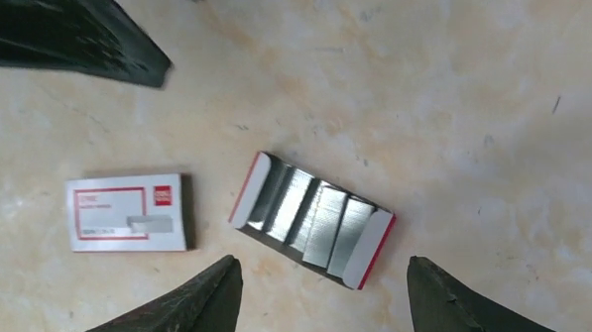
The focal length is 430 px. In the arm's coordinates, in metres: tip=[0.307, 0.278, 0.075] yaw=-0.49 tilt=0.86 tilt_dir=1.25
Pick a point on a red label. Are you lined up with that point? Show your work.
Red label: at (160, 189)
Going straight down, the gripper lands at: (347, 249)
Error right in the image ≈ -0.094 m
Error up in the image ≈ 0.027 m
Image right, in the arm's axes = (cos(yaw), sin(yaw)) = (cos(-0.49), sin(-0.49)) = (0.882, -0.471)
Image up, in the arm's axes = (-sin(yaw), cos(yaw)) = (0.471, 0.882)
Move = error right · image right + error up · image up = -0.094 · (0.882, -0.471) + 0.027 · (0.471, 0.882) = (-0.070, 0.068) m
Goal = tip + move = (0.307, 0.278) + (-0.070, 0.068) = (0.237, 0.346) m
Length of the move = √((-0.070)² + 0.068²) = 0.098 m
Lined up (within 0.02 m)? 0.098 ≥ 0.02, so no
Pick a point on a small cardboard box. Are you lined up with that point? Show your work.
Small cardboard box: at (128, 216)
Going straight down, the gripper lands at: (347, 249)
Error right in the image ≈ -0.113 m
Error up in the image ≈ 0.014 m
Image right, in the arm's axes = (cos(yaw), sin(yaw)) = (cos(-0.49), sin(-0.49)) = (0.882, -0.471)
Image up, in the arm's axes = (-sin(yaw), cos(yaw)) = (0.471, 0.882)
Move = error right · image right + error up · image up = -0.113 · (0.882, -0.471) + 0.014 · (0.471, 0.882) = (-0.093, 0.066) m
Goal = tip + move = (0.307, 0.278) + (-0.093, 0.066) = (0.214, 0.344) m
Length of the move = √((-0.093)² + 0.066²) = 0.114 m
Lined up (within 0.02 m)? 0.114 ≥ 0.02, so no
